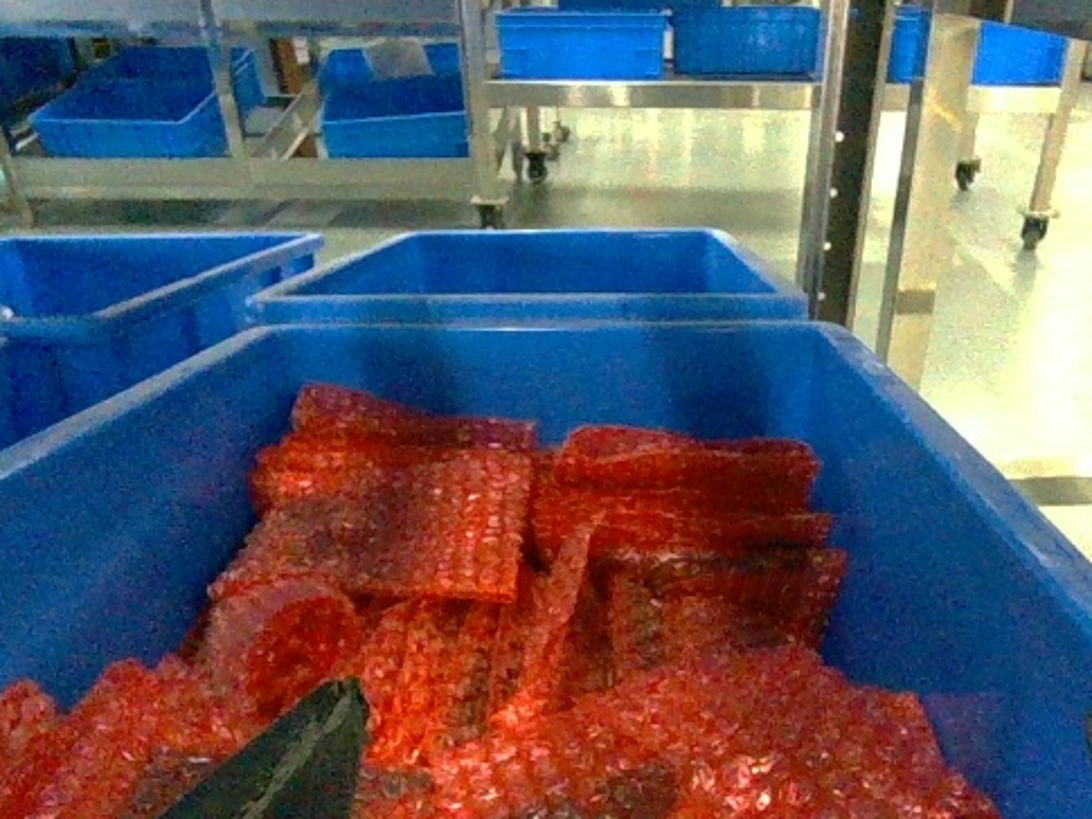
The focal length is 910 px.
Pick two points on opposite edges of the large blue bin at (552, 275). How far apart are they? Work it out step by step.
True span: about 34.5 cm
Opposite edges: (298, 277), (773, 274)
Apparent span = sqrt((773 - 298)^2 + (277 - 274)^2) = 475 px
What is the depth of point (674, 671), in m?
0.309
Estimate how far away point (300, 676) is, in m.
0.336
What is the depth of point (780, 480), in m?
0.468
